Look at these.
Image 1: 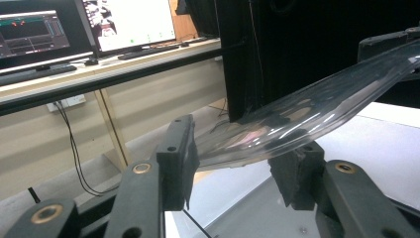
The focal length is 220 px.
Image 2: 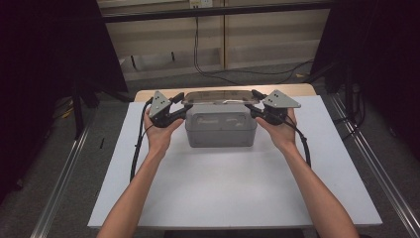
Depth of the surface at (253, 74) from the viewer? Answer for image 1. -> 1.46 metres
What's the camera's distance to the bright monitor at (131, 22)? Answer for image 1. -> 1.52 metres
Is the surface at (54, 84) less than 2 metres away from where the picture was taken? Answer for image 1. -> yes
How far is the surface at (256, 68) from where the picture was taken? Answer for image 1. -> 1.42 metres
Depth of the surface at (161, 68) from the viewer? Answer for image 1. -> 1.04 metres
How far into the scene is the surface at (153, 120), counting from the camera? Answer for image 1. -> 1.52 metres
